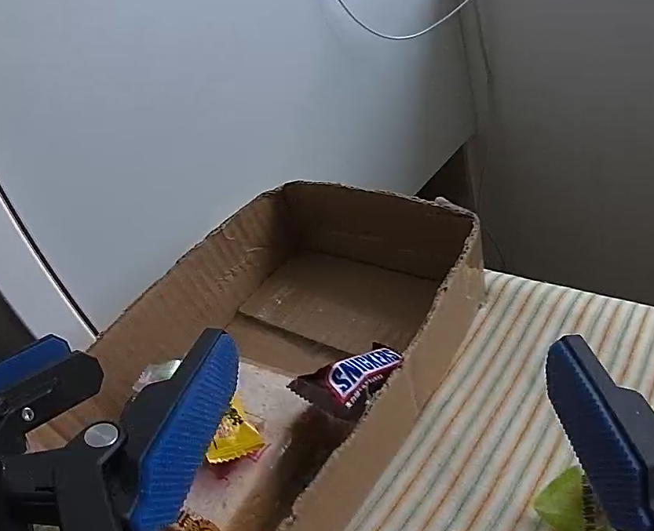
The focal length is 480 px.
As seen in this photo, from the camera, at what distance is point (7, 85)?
0.253 metres

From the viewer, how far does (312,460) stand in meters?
0.232

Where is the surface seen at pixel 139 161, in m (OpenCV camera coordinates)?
(-0.146, -0.076, 0.349)

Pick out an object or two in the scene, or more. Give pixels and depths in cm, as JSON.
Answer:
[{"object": "green candy", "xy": [563, 504], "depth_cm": 17.7}, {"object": "cardboard box", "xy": [425, 336], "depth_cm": 21.8}]

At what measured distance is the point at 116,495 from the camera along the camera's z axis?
0.231ft

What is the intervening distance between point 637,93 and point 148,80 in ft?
1.897

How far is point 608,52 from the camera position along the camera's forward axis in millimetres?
504

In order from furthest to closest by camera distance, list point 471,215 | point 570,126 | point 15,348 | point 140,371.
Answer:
point 570,126 → point 15,348 → point 140,371 → point 471,215

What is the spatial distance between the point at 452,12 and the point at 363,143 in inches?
10.31

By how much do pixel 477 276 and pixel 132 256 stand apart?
261 millimetres

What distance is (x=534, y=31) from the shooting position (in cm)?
56.0

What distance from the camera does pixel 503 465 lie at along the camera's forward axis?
213 mm

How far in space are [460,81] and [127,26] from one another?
0.515 m

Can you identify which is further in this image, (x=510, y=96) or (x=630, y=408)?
(x=510, y=96)

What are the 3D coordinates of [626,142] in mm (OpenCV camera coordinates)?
(413, -165, 563)

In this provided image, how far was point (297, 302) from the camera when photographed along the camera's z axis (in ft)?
1.110

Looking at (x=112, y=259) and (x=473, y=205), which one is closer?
(x=112, y=259)

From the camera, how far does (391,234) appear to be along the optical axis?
0.318m
